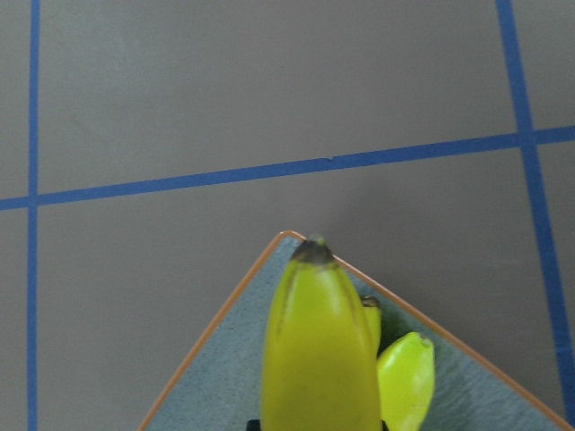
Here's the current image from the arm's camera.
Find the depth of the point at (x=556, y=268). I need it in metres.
0.270 metres
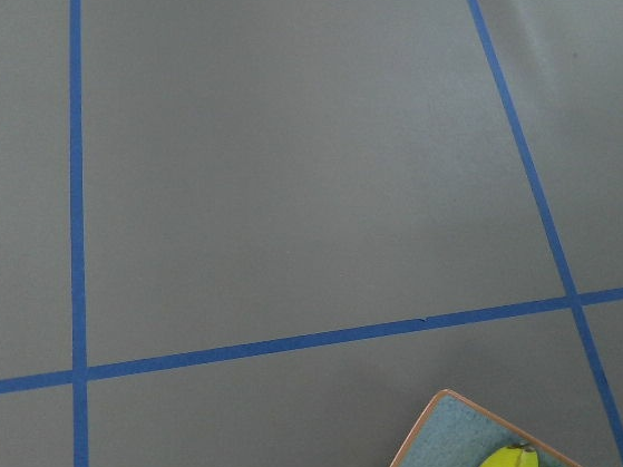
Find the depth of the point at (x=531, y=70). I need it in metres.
0.527 metres
